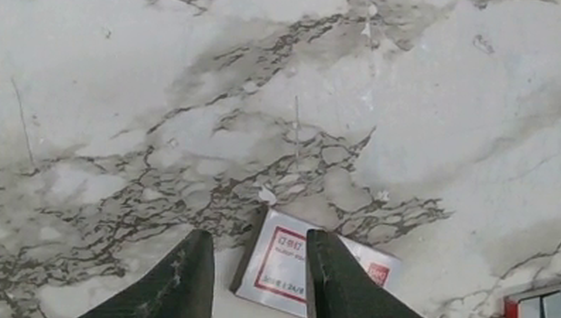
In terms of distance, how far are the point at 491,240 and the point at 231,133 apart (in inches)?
5.61

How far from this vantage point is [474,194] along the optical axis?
29.7cm

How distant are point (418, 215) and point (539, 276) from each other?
80 millimetres

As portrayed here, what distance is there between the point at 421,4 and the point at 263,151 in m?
0.10

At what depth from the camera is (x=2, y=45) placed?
0.23m

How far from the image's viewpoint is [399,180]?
0.931 ft

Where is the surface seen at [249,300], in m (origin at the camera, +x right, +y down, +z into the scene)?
(-0.013, 0.061, 0.266)

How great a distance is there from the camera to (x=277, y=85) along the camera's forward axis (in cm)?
26.3

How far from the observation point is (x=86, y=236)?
0.799 ft

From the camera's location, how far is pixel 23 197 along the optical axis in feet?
0.77

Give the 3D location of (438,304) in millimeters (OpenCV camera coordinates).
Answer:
(77, 71, 295)

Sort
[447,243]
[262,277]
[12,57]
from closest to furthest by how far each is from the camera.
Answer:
[12,57]
[262,277]
[447,243]

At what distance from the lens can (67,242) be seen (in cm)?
24.1

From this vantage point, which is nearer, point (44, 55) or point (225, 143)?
point (44, 55)

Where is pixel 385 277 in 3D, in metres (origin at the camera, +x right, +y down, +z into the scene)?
(0.047, 0.053, 0.274)

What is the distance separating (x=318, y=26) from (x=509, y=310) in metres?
0.17

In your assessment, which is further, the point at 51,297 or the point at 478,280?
the point at 478,280

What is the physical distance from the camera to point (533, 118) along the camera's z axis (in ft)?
1.00

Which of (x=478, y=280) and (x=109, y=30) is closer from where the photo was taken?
(x=109, y=30)

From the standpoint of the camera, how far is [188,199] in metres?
0.26

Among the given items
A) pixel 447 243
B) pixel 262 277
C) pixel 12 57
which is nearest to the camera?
pixel 12 57

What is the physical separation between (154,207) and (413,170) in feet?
0.39

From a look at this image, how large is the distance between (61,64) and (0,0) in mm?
31
